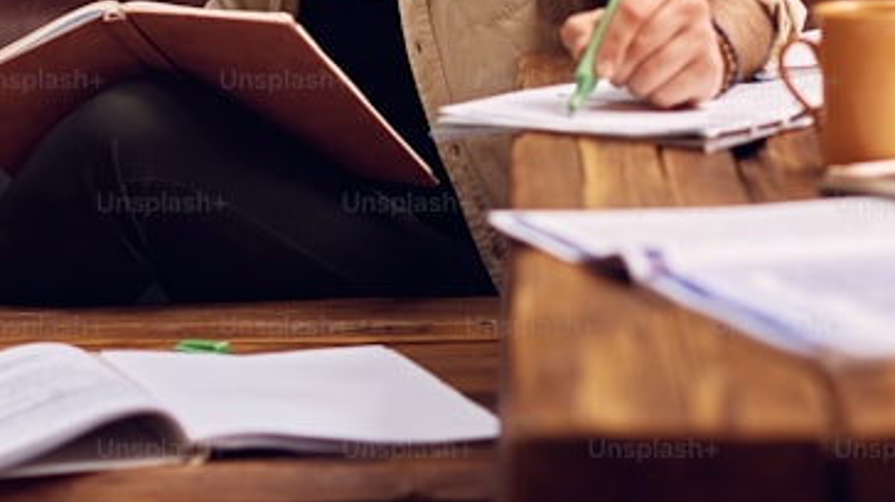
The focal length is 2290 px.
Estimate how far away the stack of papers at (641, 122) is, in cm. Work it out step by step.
Edges: (434, 125), (808, 113)
Real size ≈ 26.9 cm
Size in the image = √((808 - 434)² + (125 - 113)²) = 374 px
Depth = focal length · real size / size in the image = 2290 · 26.9 / 374 = 164.7 cm
